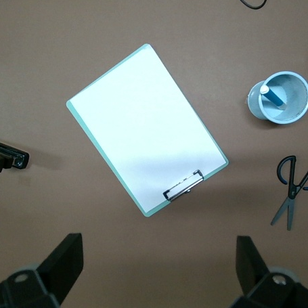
Is the blue marker at (273, 98) found on the right side of the jaws from the camera's view?
Yep
Does the hand have to go higher or lower in its camera image to point at the blue marker at (273, 98)?
Up
Quick check: fingertips to the blue marker at (273, 98), along the approach axis, how far (cm)?
34.0 cm
